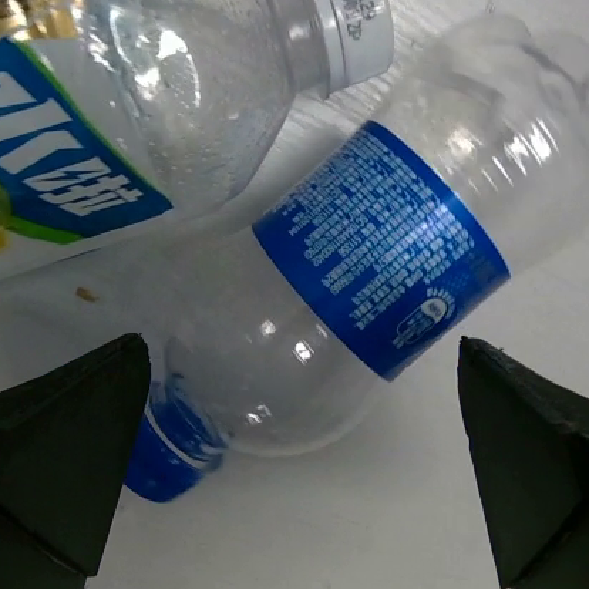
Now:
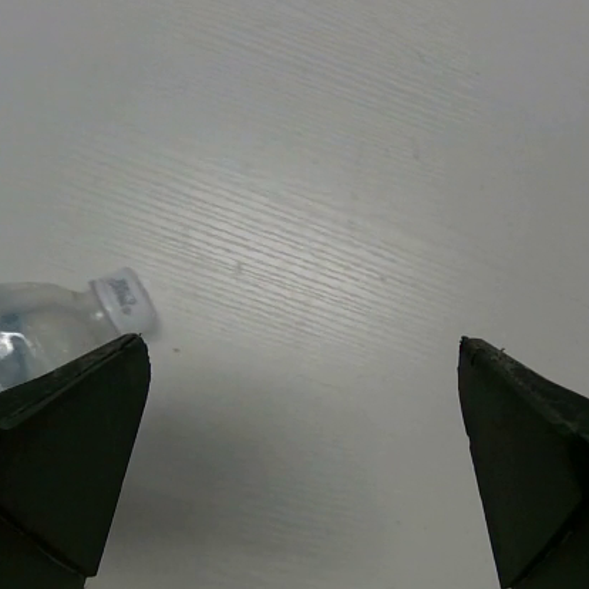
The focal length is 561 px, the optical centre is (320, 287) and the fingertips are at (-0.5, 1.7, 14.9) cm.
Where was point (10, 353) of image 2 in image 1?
[147, 62]
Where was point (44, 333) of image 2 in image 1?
[208, 46]
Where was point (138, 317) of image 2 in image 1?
[373, 47]
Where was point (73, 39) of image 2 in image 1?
out of view
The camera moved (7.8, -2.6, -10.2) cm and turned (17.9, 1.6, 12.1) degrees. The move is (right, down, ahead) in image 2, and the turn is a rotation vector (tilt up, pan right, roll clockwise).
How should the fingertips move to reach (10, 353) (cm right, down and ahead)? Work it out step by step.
Match in image 1: (147, 62)
Lens distortion: small
With the camera's turn undone = (147, 62) rotated by (-17.9, -1.6, -12.1) degrees = (117, 286)
Parallax in x = 117 − 10 = 107 px
Pixels from centre = 117 − 320 = -203 px
Depth = (focal length × move right − pixels from centre × move ahead) ÷ parallax = (561 × 7.8 − (-203) × (-10.2)) ÷ 107 = (4375.8 − 2070.6) ÷ 107 = 2305.2 ÷ 107 = 21.5 cm
Right of the camera ≈ -12.0 cm
Down from the camera ≈ 2.6 cm
Offset = (right, down, depth) − fingertips = (-12.0, 2.6, 21.5) − (-0.5, 1.7, 14.9) = (-11.5, 0.9, 6.6) cm
Is that point where the fingertips would close? no
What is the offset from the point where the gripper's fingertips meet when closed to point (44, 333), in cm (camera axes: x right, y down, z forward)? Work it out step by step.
Match in image 1: (208, 46)
Lens distortion: small
With the camera's turn undone = (208, 46) rotated by (-17.9, -1.6, -12.1) degrees = (173, 260)
Parallax in x = 173 − 44 = 129 px
Pixels from centre = 173 − 320 = -147 px
Depth = (focal length × move right − pixels from centre × move ahead) ÷ parallax = (561 × 7.8 − (-147) × (-10.2)) ÷ 129 = (4375.8 − 1499.4) ÷ 129 = 2876.4 ÷ 129 = 22.3 cm
Right of the camera = (x − centre x) × depth ÷ focal length = (44 − 320) × 22.3 ÷ 561 = -11.0 cm
Down from the camera = (y − centre y) × depth ÷ focal length = (333 − 287) × 22.3 ÷ 561 = 1.8 cm
Offset = (right, down, depth) − fingertips = (-11.0, 1.8, 22.3) − (-0.5, 1.7, 14.9) = (-10.5, 0.1, 7.4) cm
Is that point where the fingertips would close? no
